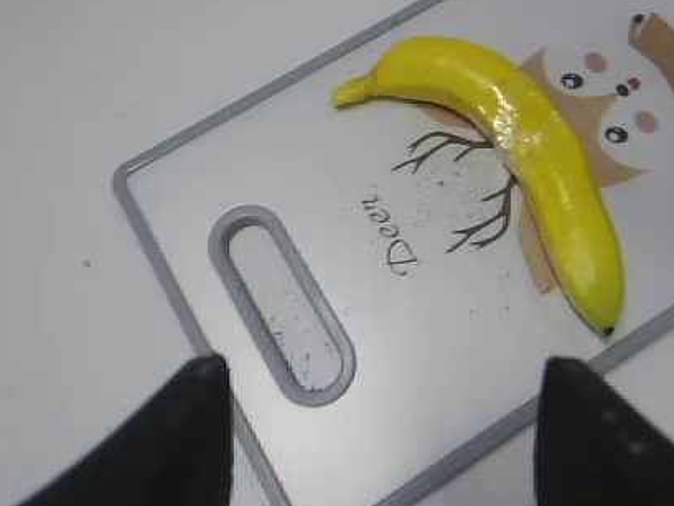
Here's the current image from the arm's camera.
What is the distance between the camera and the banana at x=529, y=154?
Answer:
388 mm
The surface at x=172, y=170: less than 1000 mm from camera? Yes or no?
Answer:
yes
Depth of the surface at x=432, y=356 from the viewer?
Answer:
396 mm
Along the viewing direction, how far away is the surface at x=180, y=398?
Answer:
104 mm
